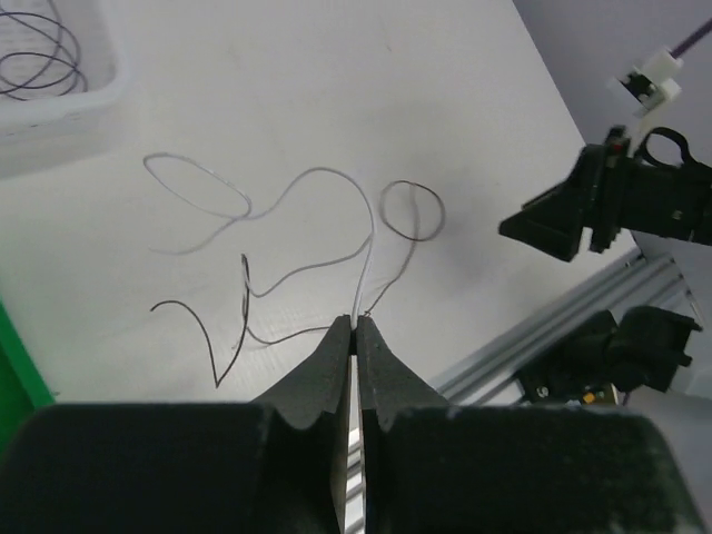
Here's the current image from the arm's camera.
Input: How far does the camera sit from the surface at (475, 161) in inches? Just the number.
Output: 24.0
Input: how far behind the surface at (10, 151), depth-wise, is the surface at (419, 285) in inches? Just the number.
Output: 5.5
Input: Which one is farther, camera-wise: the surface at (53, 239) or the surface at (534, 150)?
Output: surface at (534, 150)
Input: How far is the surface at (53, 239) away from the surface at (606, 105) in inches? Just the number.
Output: 32.2
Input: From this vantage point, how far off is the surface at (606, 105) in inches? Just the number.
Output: 28.9
